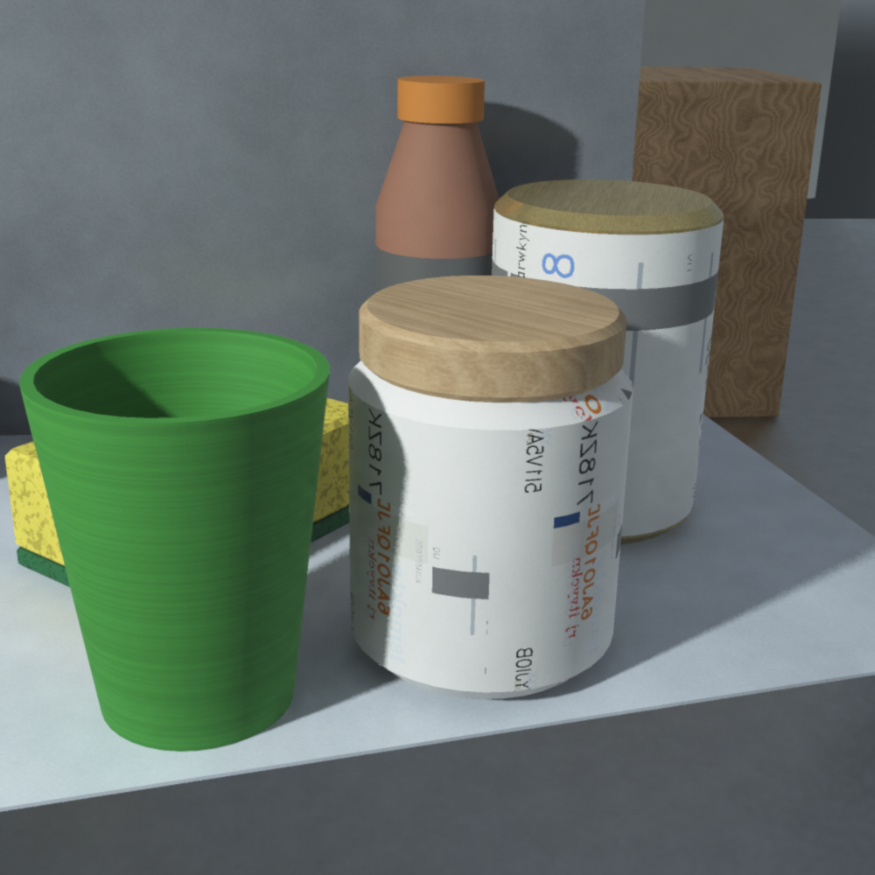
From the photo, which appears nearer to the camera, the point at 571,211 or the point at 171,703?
the point at 171,703

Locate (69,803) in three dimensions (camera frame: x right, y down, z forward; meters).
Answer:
(-0.461, 0.458, 1.502)

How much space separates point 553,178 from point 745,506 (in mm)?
145

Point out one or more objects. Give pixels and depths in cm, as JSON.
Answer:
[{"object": "cup", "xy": [184, 521], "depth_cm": 26.1}]

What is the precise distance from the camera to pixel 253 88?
443 millimetres

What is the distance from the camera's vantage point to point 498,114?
0.454 m

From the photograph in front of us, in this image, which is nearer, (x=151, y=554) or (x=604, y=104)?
(x=151, y=554)

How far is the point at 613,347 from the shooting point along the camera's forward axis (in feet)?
0.962

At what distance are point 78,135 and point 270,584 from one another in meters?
0.238

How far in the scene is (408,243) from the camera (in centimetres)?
41.5

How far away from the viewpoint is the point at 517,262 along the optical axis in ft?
1.237

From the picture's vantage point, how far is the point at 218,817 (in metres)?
1.483

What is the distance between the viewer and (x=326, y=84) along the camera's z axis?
17.50 inches

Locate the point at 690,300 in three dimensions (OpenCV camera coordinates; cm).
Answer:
(7.9, -4.3, 37.4)

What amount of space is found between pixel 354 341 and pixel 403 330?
19.8 cm

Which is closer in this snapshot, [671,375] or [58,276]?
[671,375]

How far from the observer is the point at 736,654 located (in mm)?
338

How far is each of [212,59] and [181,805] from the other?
1245mm
